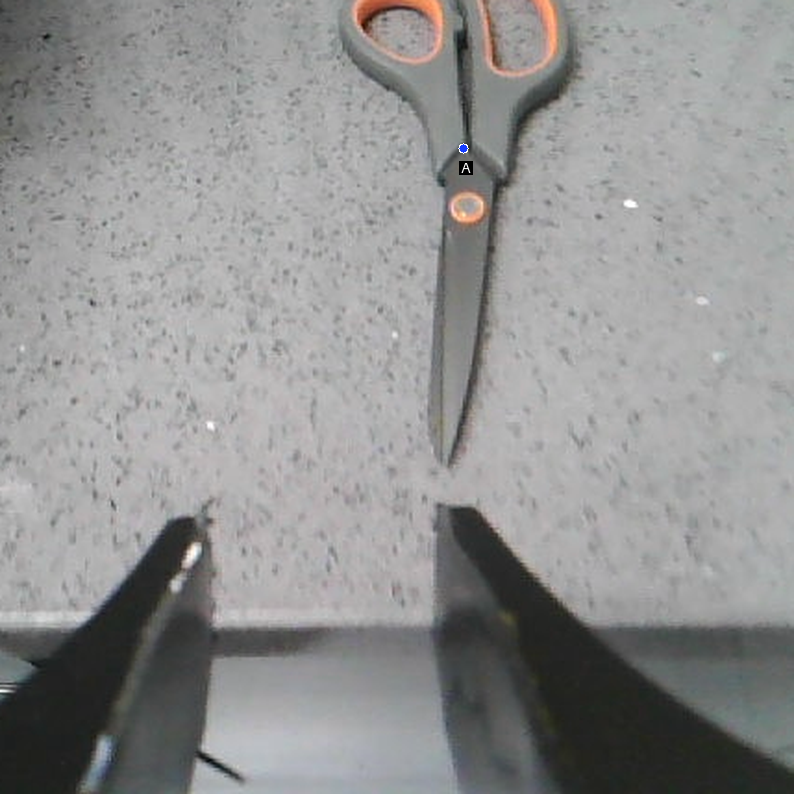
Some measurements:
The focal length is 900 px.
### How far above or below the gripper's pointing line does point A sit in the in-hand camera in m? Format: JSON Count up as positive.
{"up_m": 0.024}

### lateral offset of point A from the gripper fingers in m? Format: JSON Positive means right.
{"right_m": 0.047}

